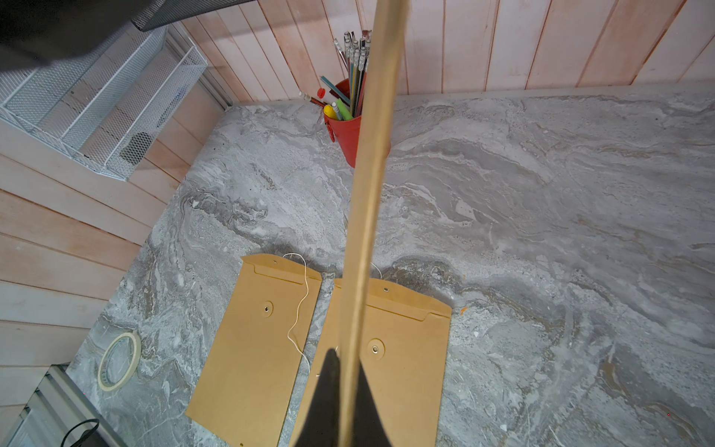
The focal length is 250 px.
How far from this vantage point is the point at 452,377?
0.987 ft

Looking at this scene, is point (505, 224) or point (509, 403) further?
point (505, 224)

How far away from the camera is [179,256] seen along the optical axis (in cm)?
55.9

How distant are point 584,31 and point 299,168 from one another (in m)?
0.512

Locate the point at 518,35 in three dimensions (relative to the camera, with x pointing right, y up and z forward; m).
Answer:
(0.286, 0.279, 0.404)

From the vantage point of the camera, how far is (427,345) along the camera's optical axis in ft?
1.055

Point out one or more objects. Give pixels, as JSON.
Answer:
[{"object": "bag", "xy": [370, 174]}]

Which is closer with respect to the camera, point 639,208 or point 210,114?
point 639,208

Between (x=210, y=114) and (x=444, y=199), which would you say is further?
(x=210, y=114)

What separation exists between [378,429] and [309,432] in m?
0.017

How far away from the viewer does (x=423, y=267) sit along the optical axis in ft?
1.207

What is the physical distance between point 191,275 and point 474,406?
52.9cm

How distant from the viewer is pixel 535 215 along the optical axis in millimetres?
346

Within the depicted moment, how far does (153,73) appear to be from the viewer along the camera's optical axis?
0.560 metres

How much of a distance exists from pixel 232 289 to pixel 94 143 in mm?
388

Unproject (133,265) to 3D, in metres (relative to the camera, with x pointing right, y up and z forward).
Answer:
(-0.503, -0.101, 0.602)

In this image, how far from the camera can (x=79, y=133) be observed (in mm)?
474

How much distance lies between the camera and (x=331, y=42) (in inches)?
20.36
